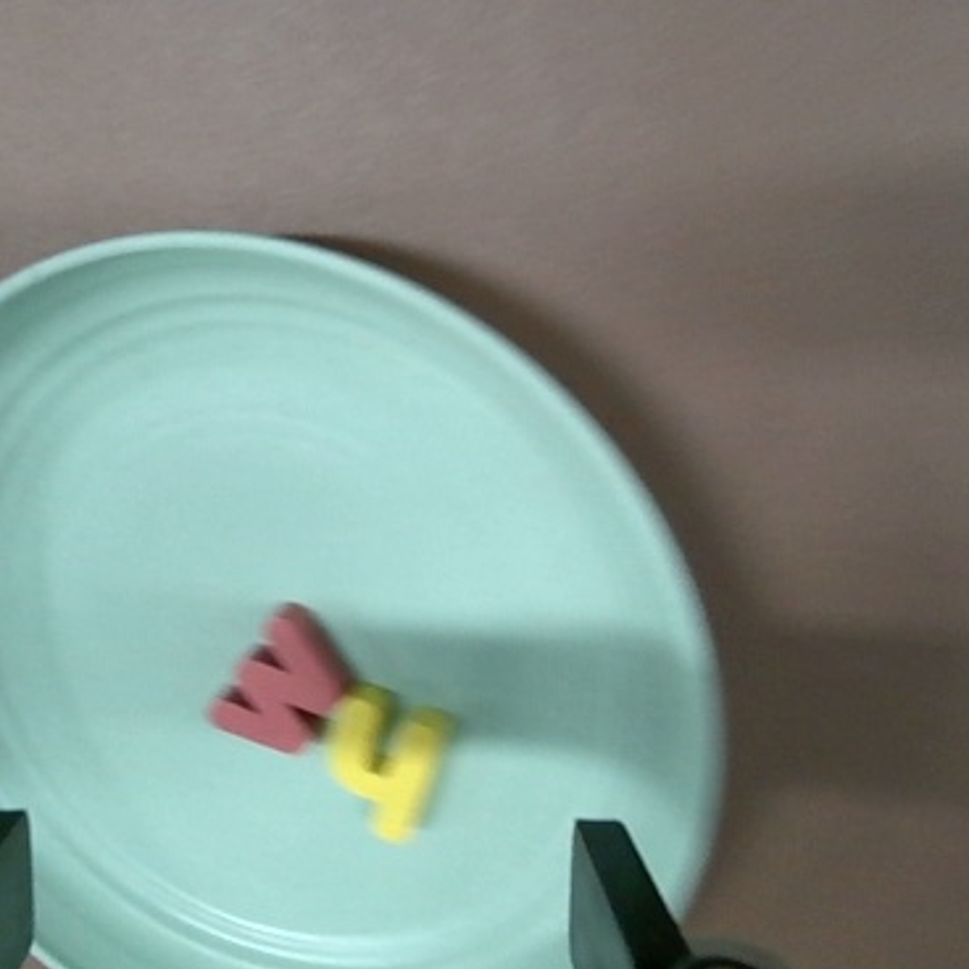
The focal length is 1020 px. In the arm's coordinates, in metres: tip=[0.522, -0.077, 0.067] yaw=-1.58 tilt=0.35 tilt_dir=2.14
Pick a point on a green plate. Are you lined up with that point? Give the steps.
Green plate: at (175, 456)
Spot straight below the gripper: (413, 685)
Offset right in the picture ~ -0.055 m
Offset up in the picture ~ 0.050 m
Picture right, in the arm's axes = (cos(yaw), sin(yaw)) = (cos(-1.58), sin(-1.58)) = (-0.009, -1.000)
Picture up, in the arm's axes = (-sin(yaw), cos(yaw)) = (1.000, -0.009)
Move = offset right * picture right + offset up * picture up = -0.055 * (-0.009, -1.000) + 0.050 * (1.000, -0.009) = (0.050, 0.055) m
New position = tip + move = (0.522, -0.077) + (0.050, 0.055) = (0.572, -0.022) m
Length of the move = sqrt(0.050**2 + 0.055**2) = 0.074 m
Lined up (within 0.02 m)? 0.074 >= 0.02, so no
